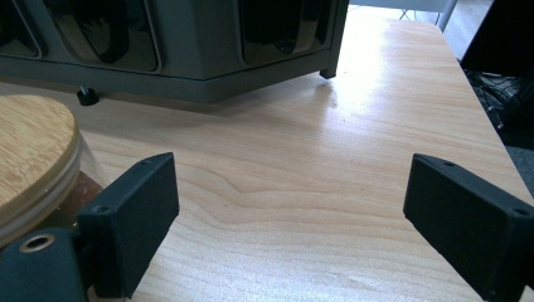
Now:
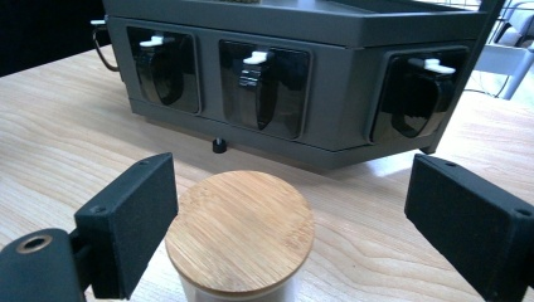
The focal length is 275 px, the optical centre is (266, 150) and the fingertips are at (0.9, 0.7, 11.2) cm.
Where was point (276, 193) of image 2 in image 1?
[36, 116]
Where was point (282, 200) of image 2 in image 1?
[38, 124]
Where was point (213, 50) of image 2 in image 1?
out of view
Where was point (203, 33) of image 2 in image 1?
out of view
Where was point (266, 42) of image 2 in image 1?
out of view
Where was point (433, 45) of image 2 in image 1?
out of view
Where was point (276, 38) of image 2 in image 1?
out of view
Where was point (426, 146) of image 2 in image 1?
[324, 68]
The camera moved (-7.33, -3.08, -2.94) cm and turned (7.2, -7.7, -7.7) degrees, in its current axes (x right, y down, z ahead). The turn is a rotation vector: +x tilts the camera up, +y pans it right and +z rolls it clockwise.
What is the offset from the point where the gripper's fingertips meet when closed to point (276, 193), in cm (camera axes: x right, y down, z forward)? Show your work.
Match in image 1: (36, 116)
Lens distortion: small
Corrected for the turn = (36, 116) rotated by (-7.2, 7.7, 7.7) degrees = (99, 127)
Parallax in x = 99 - 276 = -177 px
Pixels from centre = 99 - 266 = -167 px
Depth = (focal length × move right - pixels from centre × move ahead) / parallax = (275 × (-7.33) - (-167) × (-2.94)) / (-177) = (-2015.75 - 490.98) / (-177) = -2506.73 / (-177) = 14.2 cm
Right of the camera = (x - centre x) × depth / focal length = (276 - 266) × 14.2 / 275 = 0.5 cm
Down from the camera = (y - centre y) × depth / focal length = (193 - 150) × 14.2 / 275 = 2.2 cm
Offset = (right, down, depth) - fingertips = (0.5, 2.2, 14.2) - (0.9, 0.7, 11.2) = (-0.4, 1.5, 3.0) cm
If I closed now, would that point be between the fingertips? no
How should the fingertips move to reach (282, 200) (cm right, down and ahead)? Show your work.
Match in image 1: (38, 124)
Lens distortion: small
Corrected for the turn = (38, 124) rotated by (-7.2, 7.7, 7.7) degrees = (99, 134)
Parallax in x = 99 - 282 = -183 px
Pixels from centre = 99 - 266 = -167 px
Depth = (focal length × move right - pixels from centre × move ahead) / parallax = (275 × (-7.33) - (-167) × (-2.94)) / (-183) = (-2015.75 - 490.98) / (-183) = -2506.73 / (-183) = 13.7 cm
Right of the camera = (x - centre x) × depth / focal length = (282 - 266) × 13.7 / 275 = 0.8 cm
Down from the camera = (y - centre y) × depth / focal length = (200 - 150) × 13.7 / 275 = 2.5 cm
Offset = (right, down, depth) - fingertips = (0.8, 2.5, 13.7) - (0.9, 0.7, 11.2) = (-0.1, 1.8, 2.5) cm
If I closed now, would that point be between the fingertips? no
